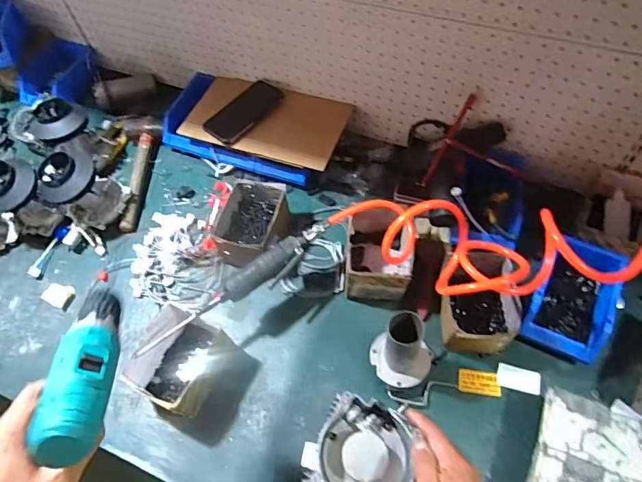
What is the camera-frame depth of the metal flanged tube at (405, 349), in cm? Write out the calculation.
Opposite edges: (400, 310), (400, 388)
Actual span across the view ≈ 12.0 cm
Span in the image = 388 - 310 = 78 px
Focal length ≈ 450 px
Depth = focal length * actual span / span in the image = 450 * 12.0 / 78 = 69.2 cm
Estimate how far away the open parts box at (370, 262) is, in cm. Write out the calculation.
Opposite edges: (378, 209), (379, 301)
Actual span across the view ≈ 16.4 cm
Span in the image = sqrt((379 - 378)^2 + (301 - 209)^2) = 92 px
Depth = focal length * actual span / span in the image = 450 * 16.4 / 92 = 80.2 cm
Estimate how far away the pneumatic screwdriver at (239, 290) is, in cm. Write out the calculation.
Opposite edges: (132, 357), (330, 225)
Actual span across the view ≈ 38.7 cm
Span in the image = sqrt((330 - 132)^2 + (357 - 225)^2) = 238 px
Depth = focal length * actual span / span in the image = 450 * 38.7 / 238 = 73.2 cm
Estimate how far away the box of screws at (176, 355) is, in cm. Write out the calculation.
Opposite edges: (201, 319), (155, 404)
Actual span across the view ≈ 15.7 cm
Span in the image = sqrt((201 - 155)^2 + (404 - 319)^2) = 97 px
Depth = focal length * actual span / span in the image = 450 * 15.7 / 97 = 72.8 cm
